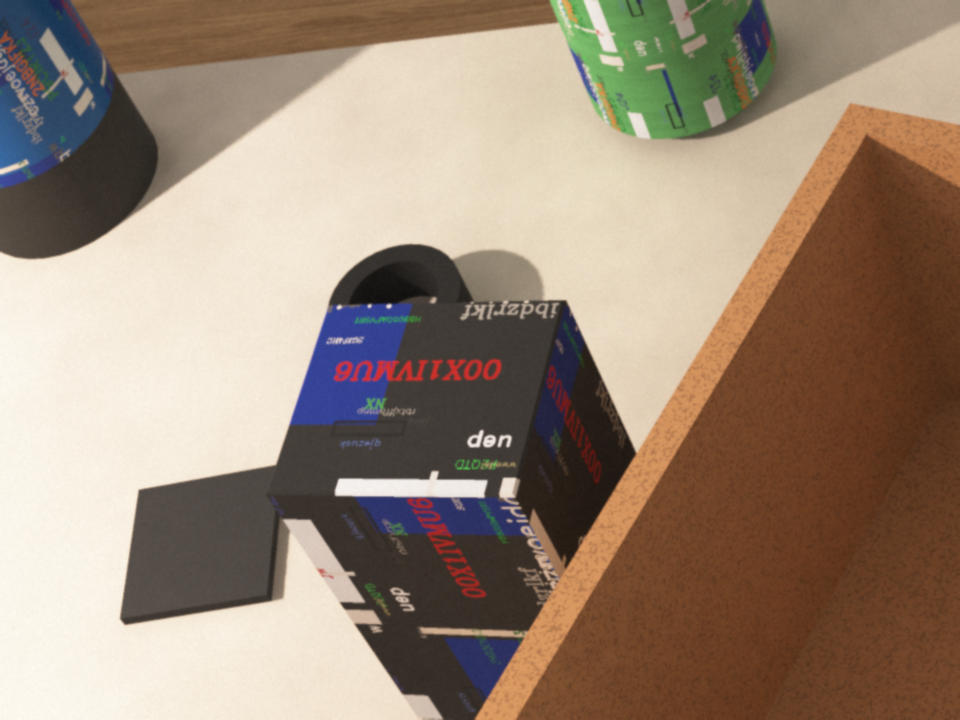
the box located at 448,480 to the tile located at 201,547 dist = 7.5 in
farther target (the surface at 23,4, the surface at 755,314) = The surface at 23,4
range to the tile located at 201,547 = 29.5 in
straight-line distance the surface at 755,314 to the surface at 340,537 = 4.9 in
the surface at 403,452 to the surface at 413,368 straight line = 1.1 in
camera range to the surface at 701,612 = 23.5 in
